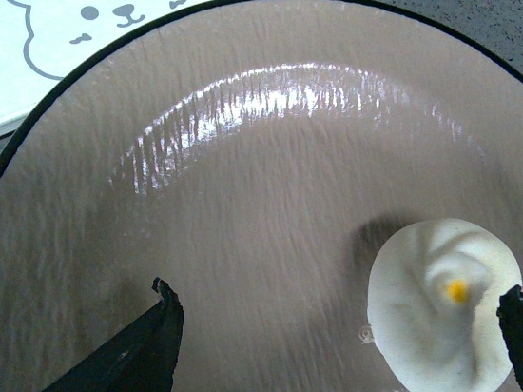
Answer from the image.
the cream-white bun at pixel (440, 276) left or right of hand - Right
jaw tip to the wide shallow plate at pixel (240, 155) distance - 3 inches
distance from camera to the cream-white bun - 5 inches
